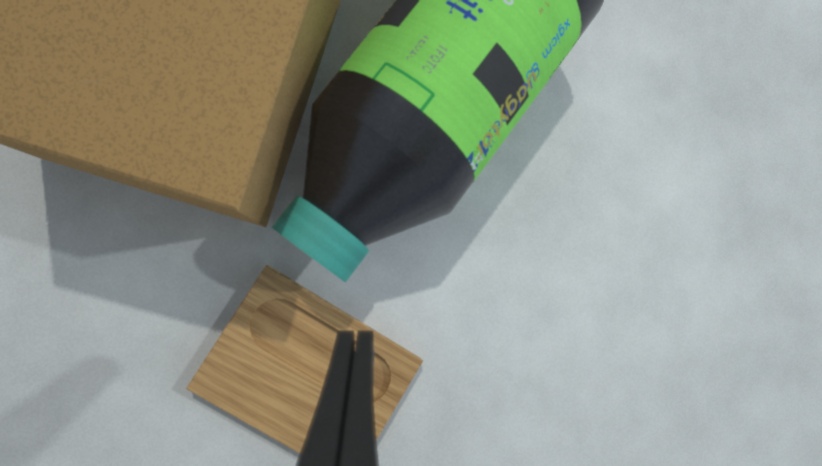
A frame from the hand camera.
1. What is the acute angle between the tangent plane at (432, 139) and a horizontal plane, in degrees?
16
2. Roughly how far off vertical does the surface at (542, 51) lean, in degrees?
47
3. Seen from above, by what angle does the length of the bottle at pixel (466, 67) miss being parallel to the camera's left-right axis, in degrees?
53
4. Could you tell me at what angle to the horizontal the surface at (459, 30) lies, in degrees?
7
